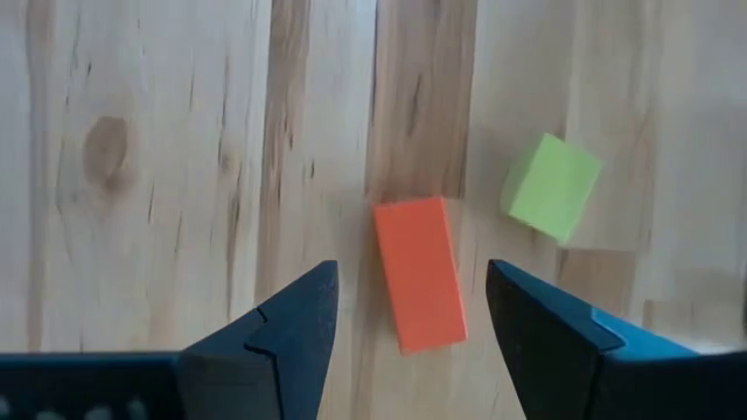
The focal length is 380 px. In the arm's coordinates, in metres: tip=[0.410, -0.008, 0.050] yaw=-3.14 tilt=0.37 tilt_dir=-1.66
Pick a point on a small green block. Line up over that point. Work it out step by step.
Small green block: pixel (553, 174)
Where the gripper would land: (404, 259)
Error right in the image ≈ 0.059 m
Error up in the image ≈ 0.034 m
Image right, in the arm's axes = (cos(yaw), sin(yaw)) = (cos(-3.14), sin(-3.14)) = (-1.000, -0.002)
Image up, in the arm's axes = (-sin(yaw), cos(yaw)) = (0.002, -1.000)
Move = error right * image right + error up * image up = 0.059 * (-1.000, -0.002) + 0.034 * (0.002, -1.000) = (-0.059, -0.034) m
Goal = tip + move = (0.410, -0.008) + (-0.059, -0.034) = (0.351, -0.042) m
Distance to move = sqrt((-0.059)^2 + (-0.034)^2) = 0.068 m
Lined up already (within 0.02 m)? 0.068 >= 0.02, so no
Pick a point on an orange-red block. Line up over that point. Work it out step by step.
Orange-red block: pixel (413, 235)
Where the gripper would land: (404, 259)
Error right in the image ≈ 0.004 m
Error up in the image ≈ 0.010 m
Image right, in the arm's axes = (cos(yaw), sin(yaw)) = (cos(-3.14), sin(-3.14)) = (-1.000, -0.002)
Image up, in the arm's axes = (-sin(yaw), cos(yaw)) = (0.002, -1.000)
Move = error right * image right + error up * image up = 0.004 * (-1.000, -0.002) + 0.010 * (0.002, -1.000) = (-0.004, -0.010) m
Goal = tip + move = (0.410, -0.008) + (-0.004, -0.010) = (0.406, -0.018) m
Distance to move = sqrt((-0.004)^2 + (-0.010)^2) = 0.011 m
Lined up already (within 0.02 m)? 0.011 < 0.02, so yes
